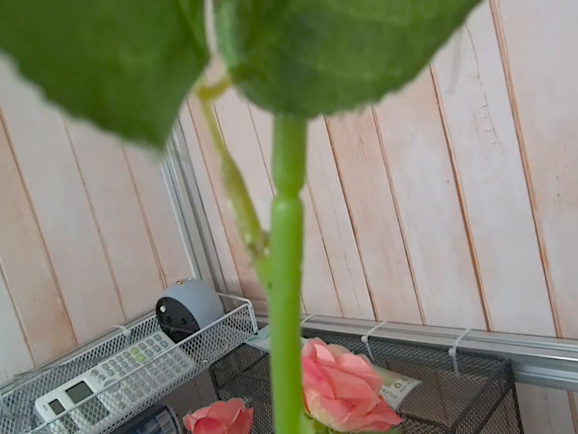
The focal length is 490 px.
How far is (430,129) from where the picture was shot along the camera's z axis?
0.499 metres

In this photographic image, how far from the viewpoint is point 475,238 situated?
1.628ft

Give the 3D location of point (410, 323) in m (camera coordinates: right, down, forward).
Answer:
(0.144, 0.118, 0.575)

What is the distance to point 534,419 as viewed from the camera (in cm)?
50.1

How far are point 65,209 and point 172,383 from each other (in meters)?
0.253

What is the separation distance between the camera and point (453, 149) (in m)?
0.492

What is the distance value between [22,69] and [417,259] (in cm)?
52.4

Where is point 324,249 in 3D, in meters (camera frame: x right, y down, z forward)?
(0.047, 0.039, 0.645)

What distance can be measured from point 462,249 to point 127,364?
40.6cm

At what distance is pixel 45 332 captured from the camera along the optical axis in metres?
0.608

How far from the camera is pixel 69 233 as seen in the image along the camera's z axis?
638 mm

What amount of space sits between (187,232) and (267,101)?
68.5 centimetres

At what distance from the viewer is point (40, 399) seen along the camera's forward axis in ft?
1.757

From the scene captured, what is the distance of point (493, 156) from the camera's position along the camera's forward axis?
1.525 feet

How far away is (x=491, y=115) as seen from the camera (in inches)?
17.94

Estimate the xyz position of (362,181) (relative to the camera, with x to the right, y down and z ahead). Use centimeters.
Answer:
(8.7, -4.0, 57.3)

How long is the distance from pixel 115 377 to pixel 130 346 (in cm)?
4.6

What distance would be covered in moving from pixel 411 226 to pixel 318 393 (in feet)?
0.804

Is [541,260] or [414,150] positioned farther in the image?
[414,150]
